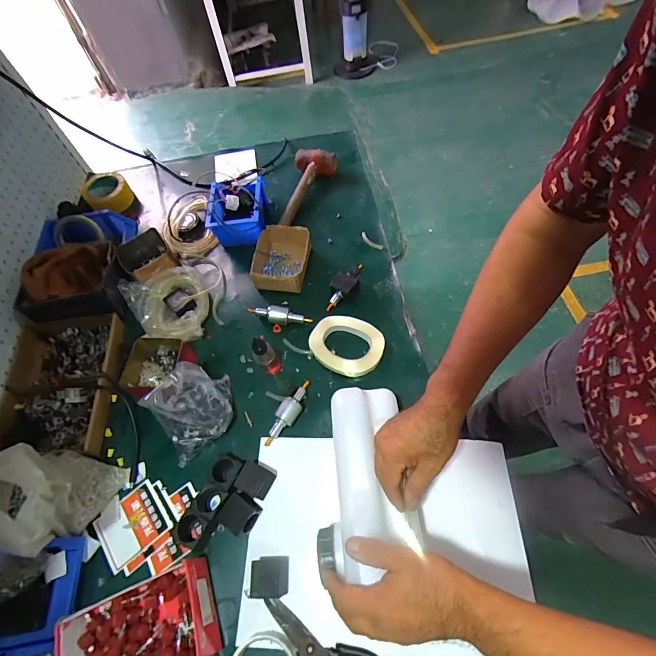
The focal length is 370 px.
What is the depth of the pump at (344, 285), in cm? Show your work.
Edges: (362, 264), (326, 311)
Actual size ~ 11.5 cm
Apparent size = sqrt((362 - 326)**2 + (311 - 264)**2) = 59 px
Distance from the camera = focal length * actual size / apparent size = 370 * 11.5 / 59 = 72.1 cm
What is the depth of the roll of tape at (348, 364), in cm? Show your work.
Edges: (308, 344), (385, 344)
Actual size ~ 14.0 cm
Apparent size = 385 - 308 = 77 px
Distance from the camera = focal length * actual size / apparent size = 370 * 14.0 / 77 = 67.3 cm
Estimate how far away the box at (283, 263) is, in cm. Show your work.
Edges: (280, 224), (280, 291)
Actual size ~ 13.8 cm
Apparent size = 291 - 224 = 67 px
Distance from the camera = focal length * actual size / apparent size = 370 * 13.8 / 67 = 76.2 cm
